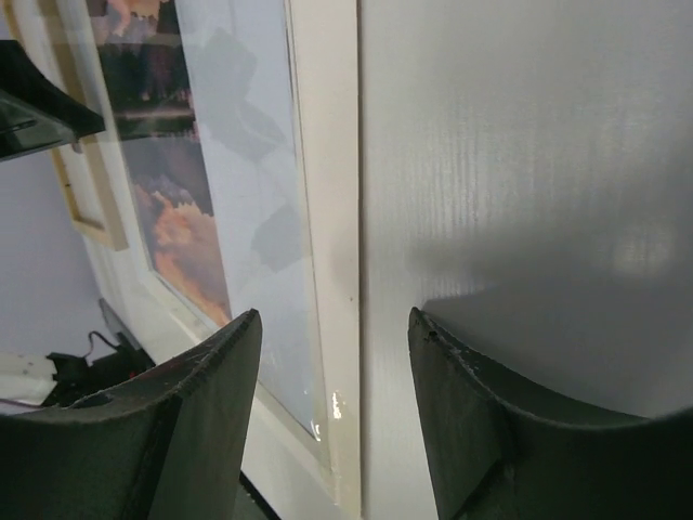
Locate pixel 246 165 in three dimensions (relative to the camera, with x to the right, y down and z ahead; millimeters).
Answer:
(-51, -51, 218)

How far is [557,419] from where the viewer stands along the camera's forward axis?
0.07 m

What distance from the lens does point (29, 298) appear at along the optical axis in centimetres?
93.4

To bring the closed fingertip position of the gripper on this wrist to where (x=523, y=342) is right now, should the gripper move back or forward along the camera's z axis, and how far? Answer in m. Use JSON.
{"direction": "back", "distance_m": 0.029}

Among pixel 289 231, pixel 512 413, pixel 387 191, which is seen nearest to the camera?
pixel 512 413

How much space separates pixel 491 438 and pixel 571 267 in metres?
0.05

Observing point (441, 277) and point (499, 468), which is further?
point (441, 277)

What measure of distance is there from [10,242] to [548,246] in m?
1.10

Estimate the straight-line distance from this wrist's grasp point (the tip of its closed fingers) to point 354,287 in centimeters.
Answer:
2.9

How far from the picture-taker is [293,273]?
0.693 ft

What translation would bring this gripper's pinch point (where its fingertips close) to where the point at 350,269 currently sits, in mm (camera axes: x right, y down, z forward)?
(5, -18, 25)

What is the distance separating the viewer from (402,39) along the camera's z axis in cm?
12.1

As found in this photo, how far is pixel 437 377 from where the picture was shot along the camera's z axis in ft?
0.36

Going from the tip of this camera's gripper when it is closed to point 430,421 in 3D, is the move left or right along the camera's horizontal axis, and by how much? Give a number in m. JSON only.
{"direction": "right", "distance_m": 0.027}

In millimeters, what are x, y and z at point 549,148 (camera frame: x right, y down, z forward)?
(48, -27, 99)

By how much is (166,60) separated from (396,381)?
23.3 cm

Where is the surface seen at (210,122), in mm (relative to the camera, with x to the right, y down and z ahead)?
(-76, -79, 236)

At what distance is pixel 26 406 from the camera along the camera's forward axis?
0.67 metres

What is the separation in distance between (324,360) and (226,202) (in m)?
0.11

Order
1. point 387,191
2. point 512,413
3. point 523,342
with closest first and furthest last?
point 512,413
point 523,342
point 387,191

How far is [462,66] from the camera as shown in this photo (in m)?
0.11

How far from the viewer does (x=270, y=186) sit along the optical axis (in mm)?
204

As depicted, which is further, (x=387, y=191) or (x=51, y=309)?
(x=51, y=309)

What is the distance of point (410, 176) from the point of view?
0.13 m

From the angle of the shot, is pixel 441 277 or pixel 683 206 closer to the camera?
pixel 683 206

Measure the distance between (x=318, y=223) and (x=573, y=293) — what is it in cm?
10.6

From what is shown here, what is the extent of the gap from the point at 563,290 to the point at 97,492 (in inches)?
4.10
